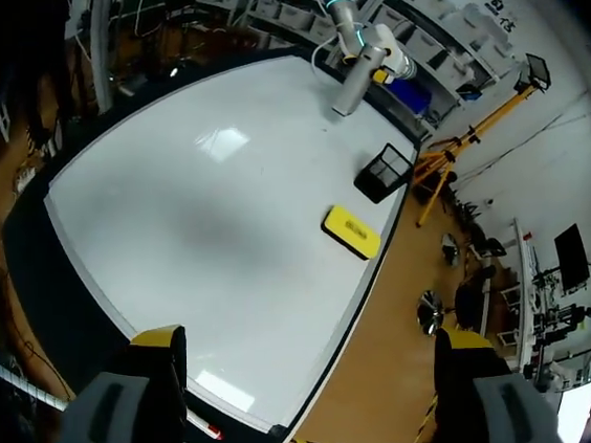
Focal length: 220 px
(1) Find how much deeper point <357, 171> is than point <277, 268> in this image. [cm] Leave out the unit.
Solution: 16.3
(2) Tell me the distance from the viewpoint to point <253, 403>. [cm] Leave out the unit.
Solution: 22.0
(3) For this image, determine the depth of point <417, 371>. [cm] Leave out the unit.
Solution: 113.3
(4) Of point <455, 317> and point <249, 103>, which has the smaller depth?
Solution: point <249, 103>
(5) Is point <169, 136> less than 70 centimetres out from the lens? True or false?
Solution: true
(6) Estimate how far point <169, 136> lies from point <455, 317> in the physical scene. [cm] Leave out the unit.
Solution: 229.5
